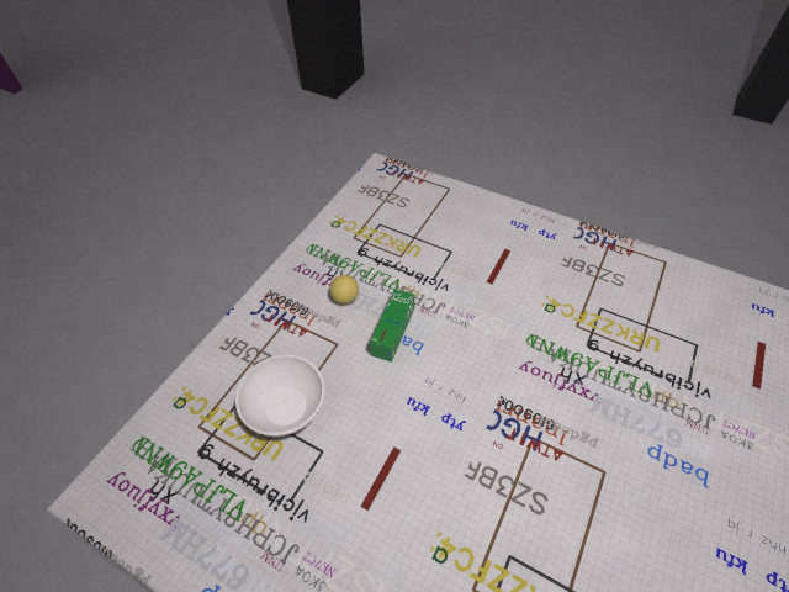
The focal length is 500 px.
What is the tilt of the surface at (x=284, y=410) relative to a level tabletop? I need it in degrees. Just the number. 0
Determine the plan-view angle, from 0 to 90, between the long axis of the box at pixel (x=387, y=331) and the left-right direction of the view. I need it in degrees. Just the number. 70
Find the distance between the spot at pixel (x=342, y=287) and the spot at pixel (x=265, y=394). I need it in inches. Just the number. 6.5
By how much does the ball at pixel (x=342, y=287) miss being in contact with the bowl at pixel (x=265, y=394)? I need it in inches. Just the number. 4.2
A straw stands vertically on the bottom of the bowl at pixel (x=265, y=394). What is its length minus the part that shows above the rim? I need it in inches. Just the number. 1.4
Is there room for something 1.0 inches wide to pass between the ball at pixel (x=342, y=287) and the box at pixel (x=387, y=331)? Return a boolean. True
